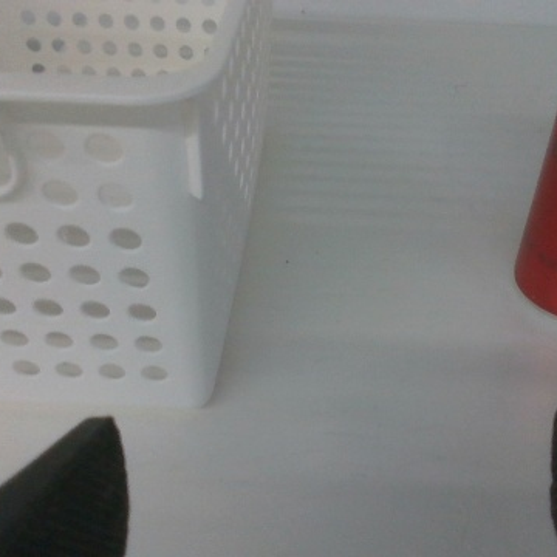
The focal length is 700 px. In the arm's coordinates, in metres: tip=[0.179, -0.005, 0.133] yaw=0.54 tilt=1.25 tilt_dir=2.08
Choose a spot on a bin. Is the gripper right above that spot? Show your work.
Bin: pixel (61, 232)
Spot straight below the gripper: below the picture
Offset right in the picture ≈ -0.078 m
Offset up in the picture ≈ 0.097 m
Picture right, in the arm's axes = (cos(yaw), sin(yaw)) = (cos(0.54), sin(0.54)) = (0.858, 0.514)
Picture up, in the arm's axes = (-sin(yaw), cos(yaw)) = (-0.514, 0.858)
Move = offset right · picture right + offset up · picture up = -0.078 · (0.858, 0.514) + 0.097 · (-0.514, 0.858) = (-0.117, 0.043) m
Goal = tip + move = (0.179, -0.005) + (-0.117, 0.043) = (0.062, 0.038) m
Length of the move = √((-0.117)² + 0.043²) = 0.125 m
Lined up (within 0.02 m)? 0.125 ≥ 0.02, so no
